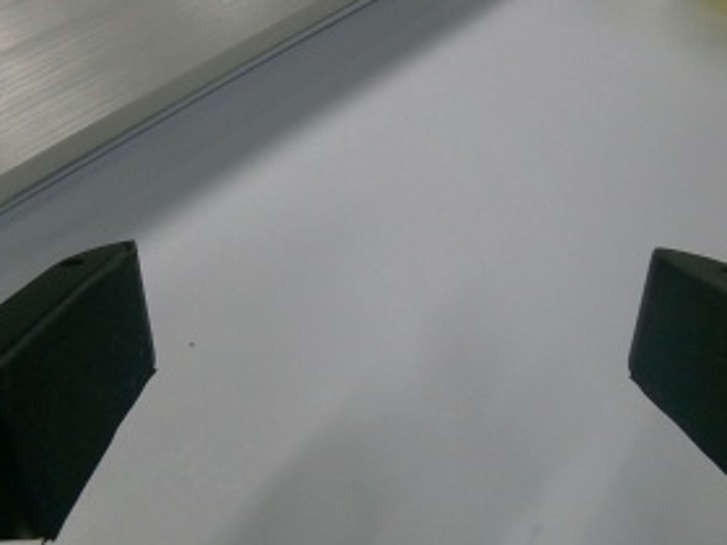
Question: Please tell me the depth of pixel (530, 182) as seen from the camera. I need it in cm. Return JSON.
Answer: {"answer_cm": 21.3}

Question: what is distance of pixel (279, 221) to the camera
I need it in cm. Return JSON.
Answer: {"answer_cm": 19.8}

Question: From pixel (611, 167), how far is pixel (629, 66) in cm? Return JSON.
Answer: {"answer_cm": 7.2}

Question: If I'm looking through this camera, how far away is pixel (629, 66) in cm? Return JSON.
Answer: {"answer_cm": 26.0}

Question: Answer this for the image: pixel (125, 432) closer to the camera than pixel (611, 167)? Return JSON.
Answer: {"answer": true}

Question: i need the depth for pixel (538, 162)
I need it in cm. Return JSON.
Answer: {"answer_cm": 22.0}

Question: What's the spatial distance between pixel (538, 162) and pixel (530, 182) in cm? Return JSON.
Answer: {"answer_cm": 1.2}

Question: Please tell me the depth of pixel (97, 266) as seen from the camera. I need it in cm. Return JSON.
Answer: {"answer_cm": 8.6}

